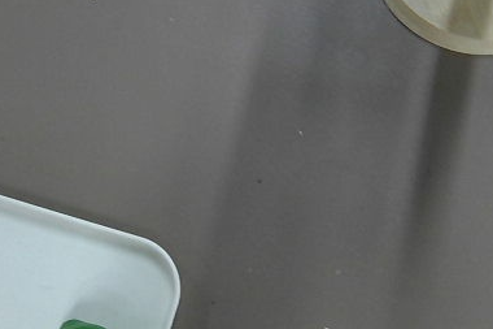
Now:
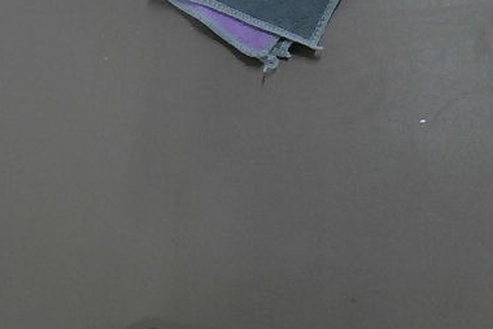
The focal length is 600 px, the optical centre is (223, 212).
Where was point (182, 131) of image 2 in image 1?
out of view
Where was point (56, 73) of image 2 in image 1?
out of view
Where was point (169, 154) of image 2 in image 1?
out of view
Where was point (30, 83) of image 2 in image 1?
out of view
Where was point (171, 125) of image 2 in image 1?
out of view
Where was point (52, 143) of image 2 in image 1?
out of view
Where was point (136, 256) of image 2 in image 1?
out of view
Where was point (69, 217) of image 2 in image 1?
out of view
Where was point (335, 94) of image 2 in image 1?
out of view
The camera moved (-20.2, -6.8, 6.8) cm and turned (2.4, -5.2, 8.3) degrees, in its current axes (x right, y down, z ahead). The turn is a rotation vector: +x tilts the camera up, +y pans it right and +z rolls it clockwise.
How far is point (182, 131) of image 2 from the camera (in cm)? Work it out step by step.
Same point in image 1: out of view, so can't triangulate
Depth ≈ 41.3 cm
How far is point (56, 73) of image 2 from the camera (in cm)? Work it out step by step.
Same point in image 1: out of view, so can't triangulate
Depth ≈ 44.1 cm
